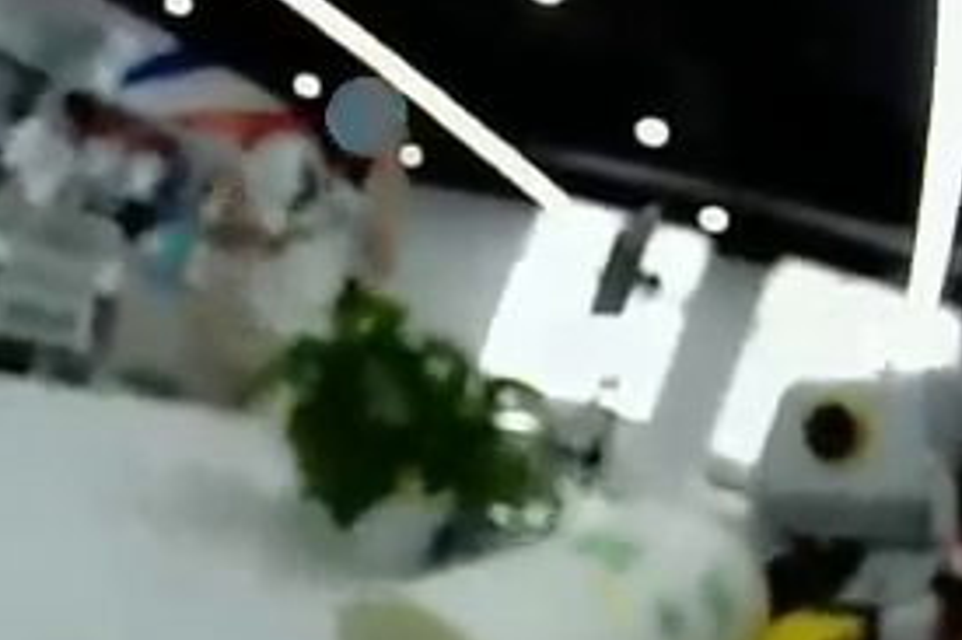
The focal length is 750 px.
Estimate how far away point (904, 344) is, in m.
5.263
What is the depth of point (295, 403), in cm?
82.9
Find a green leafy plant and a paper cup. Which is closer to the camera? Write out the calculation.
Green leafy plant: pixel (397, 410), depth ≈ 74.6 cm
Paper cup: pixel (589, 627), depth ≈ 13.0 cm
Comparison: 13.0 < 74.6
Closer: paper cup
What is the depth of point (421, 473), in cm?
80.9
